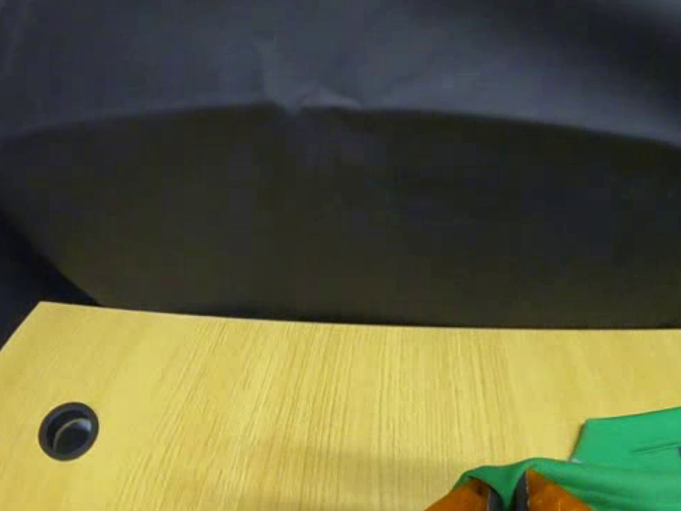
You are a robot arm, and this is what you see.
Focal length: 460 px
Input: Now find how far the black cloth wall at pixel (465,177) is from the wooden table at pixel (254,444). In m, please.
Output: Around 0.212 metres, point to point.
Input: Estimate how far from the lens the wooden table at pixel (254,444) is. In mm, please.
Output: 238 millimetres.
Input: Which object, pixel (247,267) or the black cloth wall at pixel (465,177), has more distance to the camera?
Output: I think pixel (247,267).
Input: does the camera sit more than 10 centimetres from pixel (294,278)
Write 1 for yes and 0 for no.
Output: 1
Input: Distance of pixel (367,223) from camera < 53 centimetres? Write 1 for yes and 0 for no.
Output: 1
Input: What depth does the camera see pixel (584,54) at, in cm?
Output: Its depth is about 19.4 centimetres.
